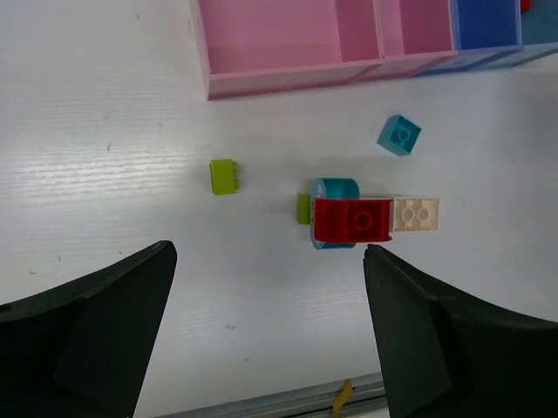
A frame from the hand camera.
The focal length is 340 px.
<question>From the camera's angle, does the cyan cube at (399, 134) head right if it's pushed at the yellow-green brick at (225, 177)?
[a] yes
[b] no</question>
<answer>[b]</answer>
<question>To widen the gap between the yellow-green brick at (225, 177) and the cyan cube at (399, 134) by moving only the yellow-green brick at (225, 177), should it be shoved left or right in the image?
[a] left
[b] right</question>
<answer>[a]</answer>
